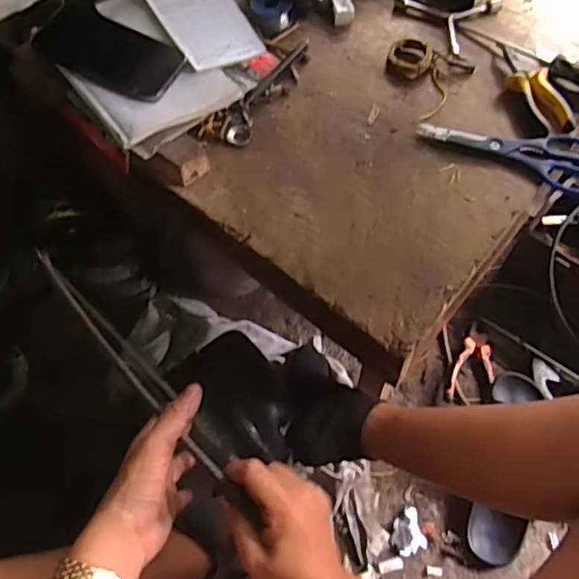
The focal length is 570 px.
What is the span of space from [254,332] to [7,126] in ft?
1.512

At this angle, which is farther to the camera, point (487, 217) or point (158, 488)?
point (487, 217)

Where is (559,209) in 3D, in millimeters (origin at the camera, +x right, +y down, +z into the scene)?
(430, -127, 886)

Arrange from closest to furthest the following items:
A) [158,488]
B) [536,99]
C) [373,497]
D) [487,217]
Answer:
1. [158,488]
2. [487,217]
3. [536,99]
4. [373,497]

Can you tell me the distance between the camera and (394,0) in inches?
30.40

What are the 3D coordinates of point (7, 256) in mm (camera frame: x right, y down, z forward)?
(-416, -50, 865)

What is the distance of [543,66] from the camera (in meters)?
0.696

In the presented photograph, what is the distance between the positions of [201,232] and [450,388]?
1.494ft

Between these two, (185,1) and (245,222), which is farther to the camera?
(185,1)

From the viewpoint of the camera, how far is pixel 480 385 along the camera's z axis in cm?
84.8

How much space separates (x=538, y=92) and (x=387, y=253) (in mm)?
294

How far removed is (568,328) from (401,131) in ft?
1.303

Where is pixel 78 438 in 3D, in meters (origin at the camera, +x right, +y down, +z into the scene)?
(-0.302, 0.212, 0.852)

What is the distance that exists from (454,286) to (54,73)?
1.642 ft

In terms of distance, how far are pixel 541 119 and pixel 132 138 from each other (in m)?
0.472

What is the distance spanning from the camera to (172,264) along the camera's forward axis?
36.54 inches

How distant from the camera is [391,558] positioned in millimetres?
755

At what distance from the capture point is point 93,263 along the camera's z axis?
897mm

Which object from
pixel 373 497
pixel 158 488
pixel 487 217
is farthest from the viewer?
pixel 373 497

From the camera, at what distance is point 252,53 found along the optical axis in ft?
2.269

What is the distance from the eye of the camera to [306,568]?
440 millimetres

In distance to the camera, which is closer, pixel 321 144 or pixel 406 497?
pixel 321 144

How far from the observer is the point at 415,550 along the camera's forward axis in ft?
2.479
